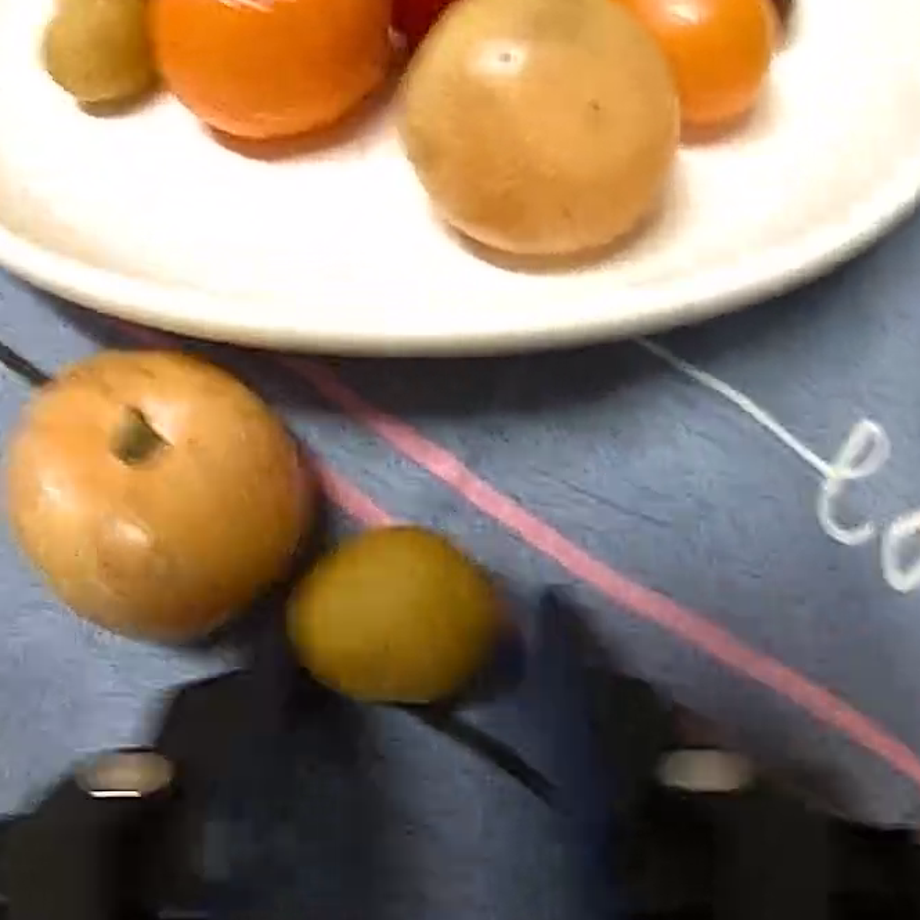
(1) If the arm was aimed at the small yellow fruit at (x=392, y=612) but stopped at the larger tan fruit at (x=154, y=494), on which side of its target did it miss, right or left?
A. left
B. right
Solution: A
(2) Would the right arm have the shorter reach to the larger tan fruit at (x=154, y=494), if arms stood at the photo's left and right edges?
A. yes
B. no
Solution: B
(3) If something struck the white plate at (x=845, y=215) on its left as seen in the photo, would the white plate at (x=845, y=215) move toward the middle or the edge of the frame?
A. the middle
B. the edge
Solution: B
